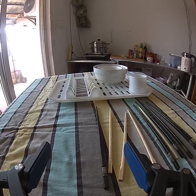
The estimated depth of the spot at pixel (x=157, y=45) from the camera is 150.9 cm.
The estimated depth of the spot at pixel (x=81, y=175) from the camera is 14.7 cm.
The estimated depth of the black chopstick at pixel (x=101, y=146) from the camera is 20.5 cm.
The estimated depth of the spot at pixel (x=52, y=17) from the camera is 120.4 cm.
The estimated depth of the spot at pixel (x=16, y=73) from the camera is 269.1 cm.
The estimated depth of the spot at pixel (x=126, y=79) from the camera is 59.1 cm.
